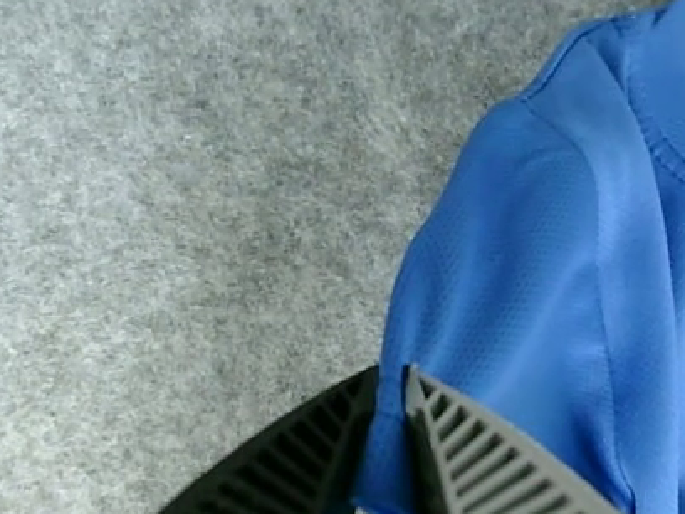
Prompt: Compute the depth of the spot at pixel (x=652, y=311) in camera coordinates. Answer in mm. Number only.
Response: 188

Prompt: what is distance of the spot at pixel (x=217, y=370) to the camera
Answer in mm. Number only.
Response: 239

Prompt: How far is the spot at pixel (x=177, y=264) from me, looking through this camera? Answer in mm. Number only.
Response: 237

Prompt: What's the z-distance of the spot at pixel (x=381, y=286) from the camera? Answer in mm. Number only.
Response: 236

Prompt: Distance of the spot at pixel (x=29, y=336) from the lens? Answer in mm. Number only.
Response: 239

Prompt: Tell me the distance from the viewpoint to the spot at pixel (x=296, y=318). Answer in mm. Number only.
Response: 237

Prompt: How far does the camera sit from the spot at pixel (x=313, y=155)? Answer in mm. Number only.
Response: 233

